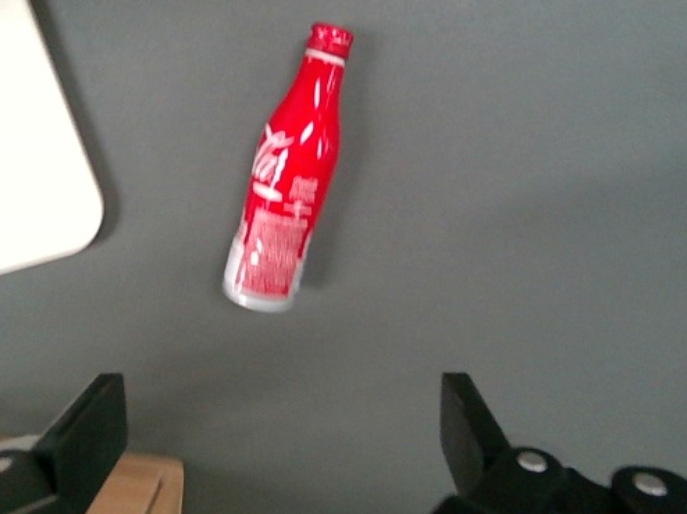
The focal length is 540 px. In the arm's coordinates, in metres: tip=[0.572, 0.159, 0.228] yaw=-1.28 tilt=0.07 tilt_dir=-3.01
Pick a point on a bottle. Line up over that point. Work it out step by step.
Bottle: at (296, 153)
Spot straight below the gripper: (300, 223)
Offset right in the picture ~ 0.000 m
Offset up in the picture ~ 0.045 m
Picture right, in the arm's axes = (cos(yaw), sin(yaw)) = (cos(-1.28), sin(-1.28)) = (0.287, -0.958)
Picture up, in the arm's axes = (-sin(yaw), cos(yaw)) = (0.958, 0.287)
Move = offset right * picture right + offset up * picture up = 0.000 * (0.287, -0.958) + 0.045 * (0.958, 0.287) = (0.043, 0.013) m
New position = tip + move = (0.572, 0.159) + (0.043, 0.013) = (0.615, 0.172) m
Distance to move = sqrt(0.043**2 + 0.013**2) = 0.045 m
Lined up already (within 0.02 m)? 0.045 >= 0.02, so no
